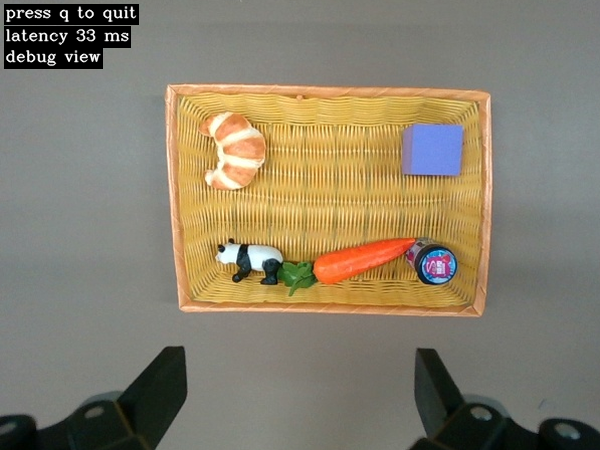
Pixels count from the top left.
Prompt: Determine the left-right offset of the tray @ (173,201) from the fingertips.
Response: Left 178 mm

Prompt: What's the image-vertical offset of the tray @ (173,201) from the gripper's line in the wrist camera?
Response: Up 62 mm

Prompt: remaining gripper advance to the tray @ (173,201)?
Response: 323 mm

